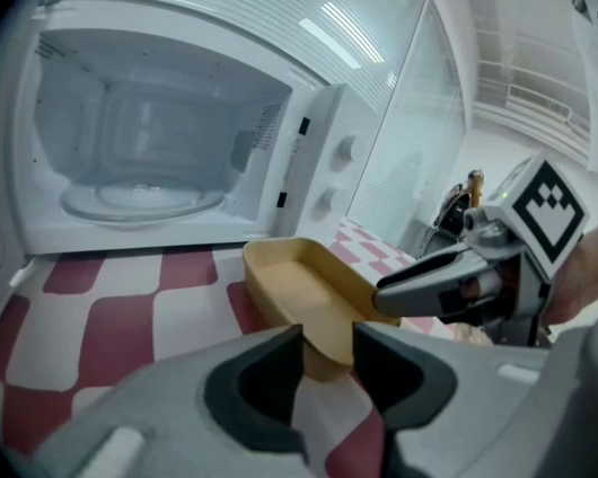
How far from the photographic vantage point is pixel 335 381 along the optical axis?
0.115m

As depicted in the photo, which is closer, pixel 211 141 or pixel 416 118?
pixel 211 141

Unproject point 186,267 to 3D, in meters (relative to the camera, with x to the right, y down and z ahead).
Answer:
(-0.136, 0.034, 0.188)

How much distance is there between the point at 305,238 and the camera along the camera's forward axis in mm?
223

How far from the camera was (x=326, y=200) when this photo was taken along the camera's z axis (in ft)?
0.783

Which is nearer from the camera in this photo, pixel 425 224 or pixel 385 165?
pixel 385 165

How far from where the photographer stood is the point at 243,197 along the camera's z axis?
10.59 inches

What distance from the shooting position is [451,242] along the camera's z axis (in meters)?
1.312

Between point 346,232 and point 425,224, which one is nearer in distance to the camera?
point 346,232

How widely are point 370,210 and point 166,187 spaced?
3.736 ft

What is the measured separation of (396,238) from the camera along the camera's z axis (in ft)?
5.631

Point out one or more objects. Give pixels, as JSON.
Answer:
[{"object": "microwave", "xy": [157, 124]}]

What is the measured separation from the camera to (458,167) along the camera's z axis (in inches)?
81.52

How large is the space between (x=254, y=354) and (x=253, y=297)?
3.96 inches

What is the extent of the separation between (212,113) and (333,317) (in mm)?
472

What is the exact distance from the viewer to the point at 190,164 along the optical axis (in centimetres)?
35.7

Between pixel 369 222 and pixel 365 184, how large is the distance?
34.9 cm

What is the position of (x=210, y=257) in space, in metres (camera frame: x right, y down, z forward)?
(-0.118, 0.024, 0.216)
